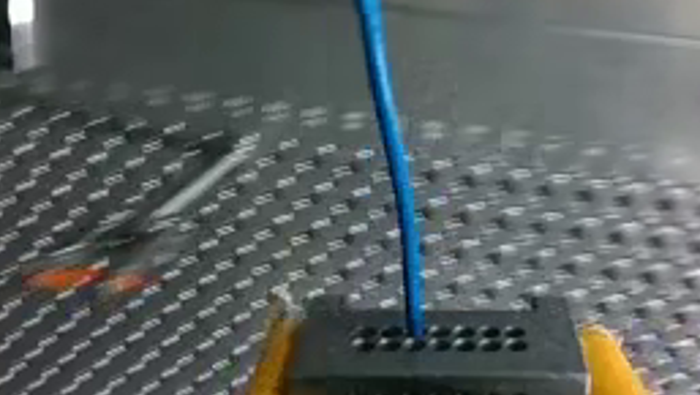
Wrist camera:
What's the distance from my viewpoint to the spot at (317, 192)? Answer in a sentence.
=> By my estimate, the spot at (317, 192) is 0.428 m from the camera.
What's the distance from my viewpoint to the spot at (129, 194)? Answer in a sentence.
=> By my estimate, the spot at (129, 194) is 0.448 m from the camera.
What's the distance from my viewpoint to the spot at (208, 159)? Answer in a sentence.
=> By my estimate, the spot at (208, 159) is 0.434 m from the camera.
